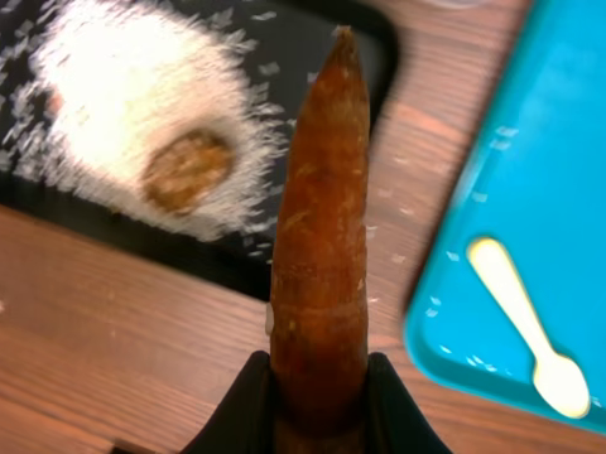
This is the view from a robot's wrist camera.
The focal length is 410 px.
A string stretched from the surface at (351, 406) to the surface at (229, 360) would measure 274 millimetres.
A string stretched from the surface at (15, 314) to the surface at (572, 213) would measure 430 millimetres.
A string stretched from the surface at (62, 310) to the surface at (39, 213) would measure 82 millimetres.
